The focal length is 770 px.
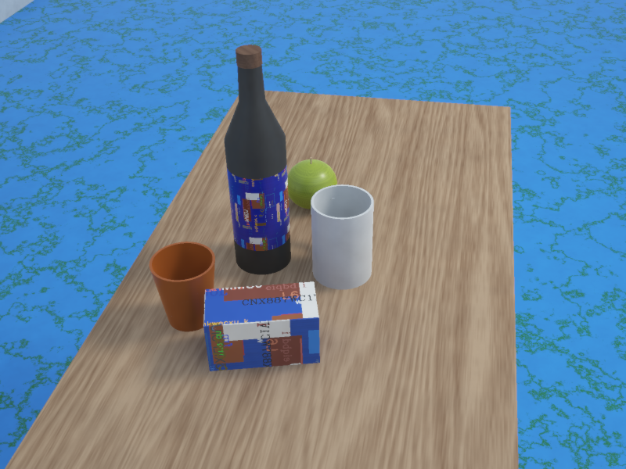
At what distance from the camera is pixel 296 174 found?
1119 mm

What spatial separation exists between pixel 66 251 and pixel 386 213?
1.60 m

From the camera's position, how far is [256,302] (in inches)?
34.48

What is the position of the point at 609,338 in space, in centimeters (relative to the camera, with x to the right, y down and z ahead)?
(80.8, 28.2, 209.8)

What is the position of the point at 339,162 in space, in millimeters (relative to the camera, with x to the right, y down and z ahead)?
(44, -119, 1266)

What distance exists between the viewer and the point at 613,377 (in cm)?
198.1

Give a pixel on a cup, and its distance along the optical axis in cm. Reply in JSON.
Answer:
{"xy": [186, 292], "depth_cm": 89.6}

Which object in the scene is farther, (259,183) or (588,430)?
(588,430)

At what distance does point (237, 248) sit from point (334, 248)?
142 mm

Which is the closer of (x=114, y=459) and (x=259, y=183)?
(x=114, y=459)

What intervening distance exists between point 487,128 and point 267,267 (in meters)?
0.54

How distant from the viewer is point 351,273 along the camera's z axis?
98.8cm

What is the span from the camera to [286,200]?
0.99 meters

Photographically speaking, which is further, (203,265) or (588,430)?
(588,430)

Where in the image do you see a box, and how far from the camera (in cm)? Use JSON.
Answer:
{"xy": [261, 326], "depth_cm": 85.3}

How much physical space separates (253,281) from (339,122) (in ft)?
1.52

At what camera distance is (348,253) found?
96.8 cm

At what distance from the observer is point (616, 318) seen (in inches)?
85.08

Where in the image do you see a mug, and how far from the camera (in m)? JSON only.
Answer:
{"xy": [342, 236], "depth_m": 0.952}

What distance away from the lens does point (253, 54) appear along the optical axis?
87.4 cm

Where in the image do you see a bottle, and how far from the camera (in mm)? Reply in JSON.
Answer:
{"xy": [257, 173], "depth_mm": 938}
